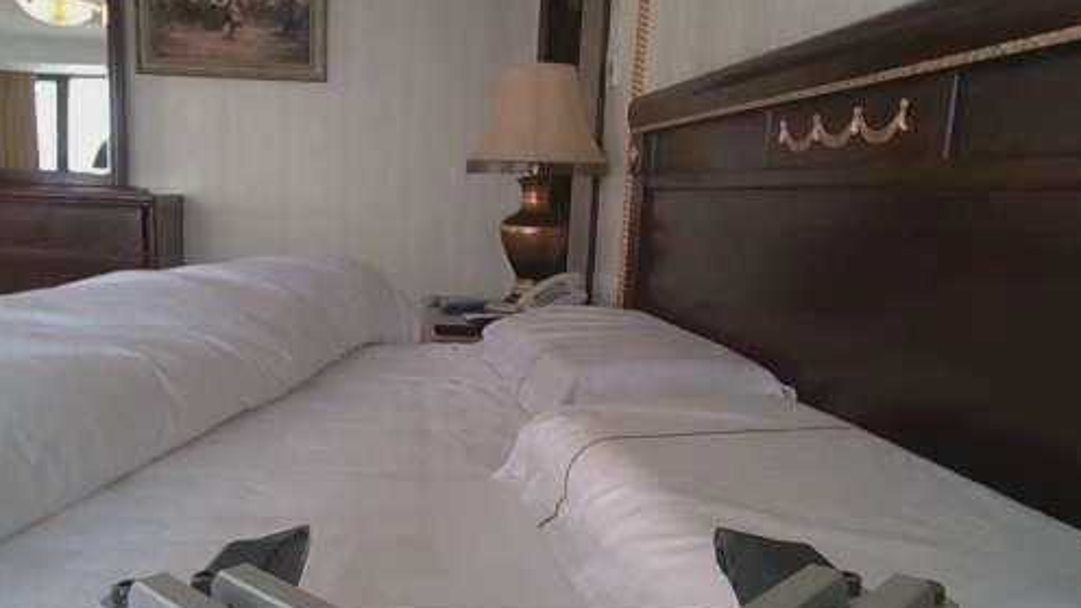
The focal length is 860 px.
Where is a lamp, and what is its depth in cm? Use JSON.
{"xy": [539, 136], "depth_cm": 247.5}
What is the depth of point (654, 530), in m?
0.726
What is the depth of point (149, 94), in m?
3.679
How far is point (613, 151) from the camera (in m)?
2.580
